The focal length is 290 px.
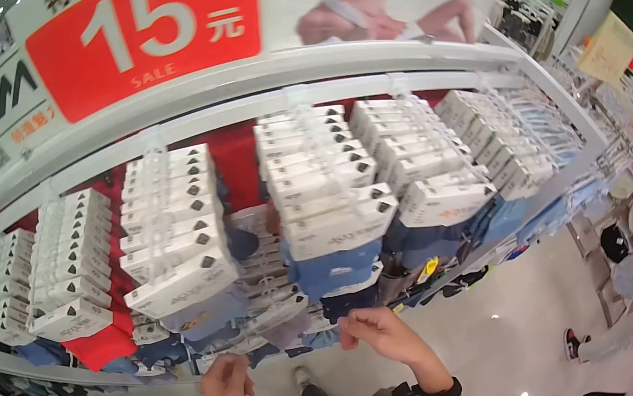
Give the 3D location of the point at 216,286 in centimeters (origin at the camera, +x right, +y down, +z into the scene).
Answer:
(-11.4, 9.7, 30.0)

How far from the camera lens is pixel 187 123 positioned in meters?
0.32

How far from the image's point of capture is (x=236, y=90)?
14.29 inches

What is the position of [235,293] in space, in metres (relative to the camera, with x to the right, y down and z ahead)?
(-0.104, 0.118, 0.338)

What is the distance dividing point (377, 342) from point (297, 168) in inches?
9.41

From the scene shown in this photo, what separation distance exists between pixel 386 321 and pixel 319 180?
0.20 metres

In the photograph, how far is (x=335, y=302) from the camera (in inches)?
22.35

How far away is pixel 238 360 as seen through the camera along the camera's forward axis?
0.36 metres

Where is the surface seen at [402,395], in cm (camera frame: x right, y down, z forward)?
(12.4, 28.8, 33.6)

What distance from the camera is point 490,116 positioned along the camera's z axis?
419mm

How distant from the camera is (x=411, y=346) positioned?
0.33 m

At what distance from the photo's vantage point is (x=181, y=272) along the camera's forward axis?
255 millimetres

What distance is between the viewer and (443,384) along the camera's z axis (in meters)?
0.30

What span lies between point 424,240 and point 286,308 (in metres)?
0.27

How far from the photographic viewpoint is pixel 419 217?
1.091 ft
